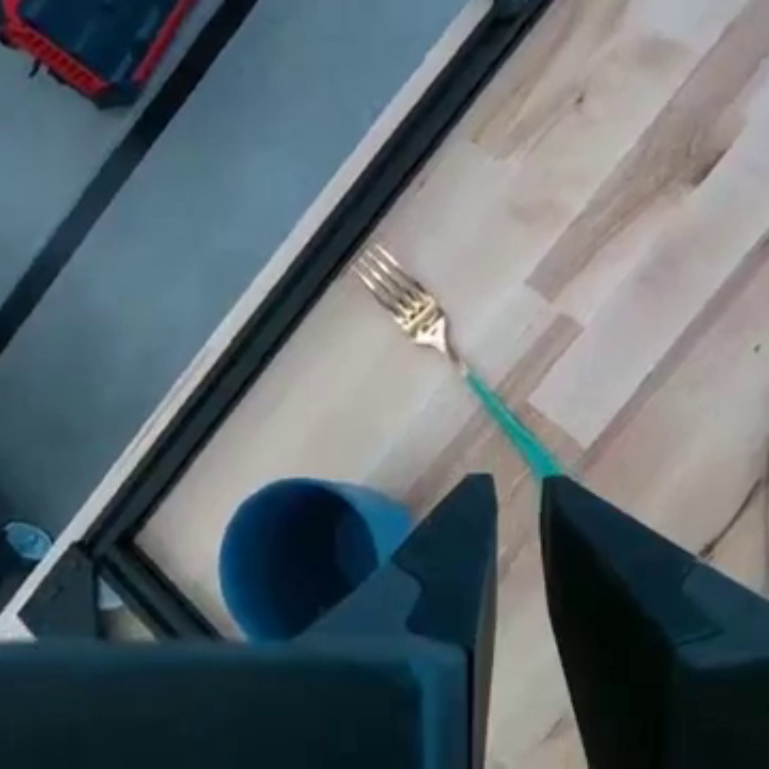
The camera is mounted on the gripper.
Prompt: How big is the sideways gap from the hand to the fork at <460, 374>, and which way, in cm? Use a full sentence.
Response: The lateral move that lines the hand up with the fork at <460, 374> is 1.4 cm to the left.

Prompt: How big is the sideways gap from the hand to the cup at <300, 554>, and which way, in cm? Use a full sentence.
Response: The lateral move that lines the hand up with the cup at <300, 554> is 9.6 cm to the left.

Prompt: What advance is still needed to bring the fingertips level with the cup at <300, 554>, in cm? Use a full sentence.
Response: The forward distance from the fingertips along the gripper's axis to the cup at <300, 554> is 21.1 cm.

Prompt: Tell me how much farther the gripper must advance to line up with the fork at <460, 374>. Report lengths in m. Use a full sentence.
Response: Projected onto the approach axis, the distance from the fingertips to the fork at <460, 374> comes to 0.286 m.

